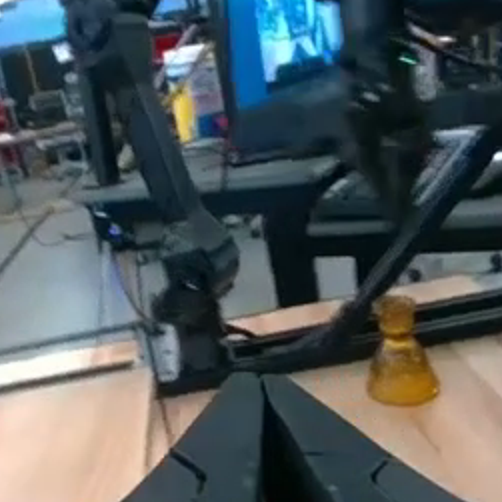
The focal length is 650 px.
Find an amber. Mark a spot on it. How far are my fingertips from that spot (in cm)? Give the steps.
Where the fingertips would meet: pixel (261, 401), depth: about 11.0 cm
Amber: pixel (403, 379), depth: about 58.3 cm
Forward = object depth - fingertip depth = 58.3 - 11.0 = 47.3 cm
Right of the fingertips: about 17.1 cm
Down from the fingertips: about 6.3 cm
Distance = sqrt(forward^2 + right^2 + down^2) = sqrt(47.3^2 + 17.1^2 + 6.3^2) = 50.7 cm
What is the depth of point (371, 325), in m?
0.691
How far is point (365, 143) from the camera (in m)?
0.518
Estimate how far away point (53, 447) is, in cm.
38.1
